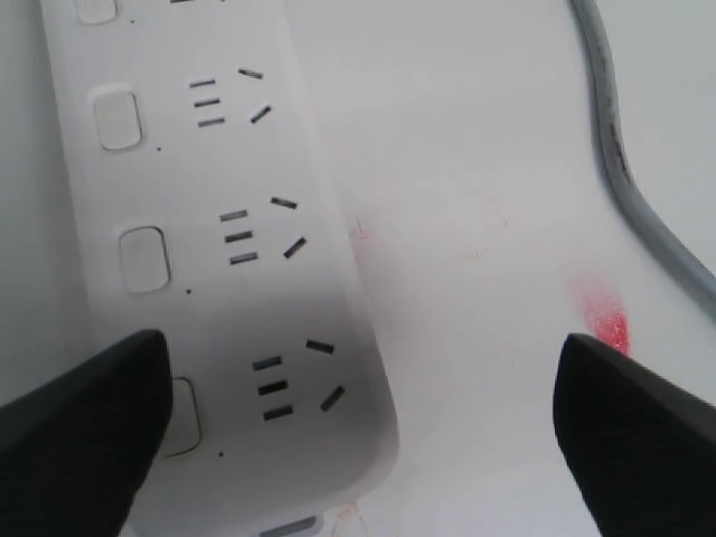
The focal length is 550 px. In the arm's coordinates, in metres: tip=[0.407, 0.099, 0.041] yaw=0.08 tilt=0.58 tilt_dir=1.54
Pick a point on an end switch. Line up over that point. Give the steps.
End switch: at (187, 420)
Where the gripper would land: (353, 395)
Error right in the image: about -0.041 m
Error up in the image: about -0.007 m
Image right, in the arm's axes = (cos(yaw), sin(yaw)) = (cos(0.08), sin(0.08)) = (0.997, 0.080)
Image up, in the arm's axes = (-sin(yaw), cos(yaw)) = (-0.080, 0.997)
Move = error right * image right + error up * image up = -0.041 * (0.997, 0.080) + (-0.007) * (-0.080, 0.997) = (-0.040, -0.010) m
Goal = tip + move = (0.407, 0.099) + (-0.040, -0.010) = (0.367, 0.089) m
Length of the move = sqrt((-0.040)^2 + (-0.010)^2) = 0.041 m
Lined up before the move (within 0.02 m)? 0.041 >= 0.02, so no
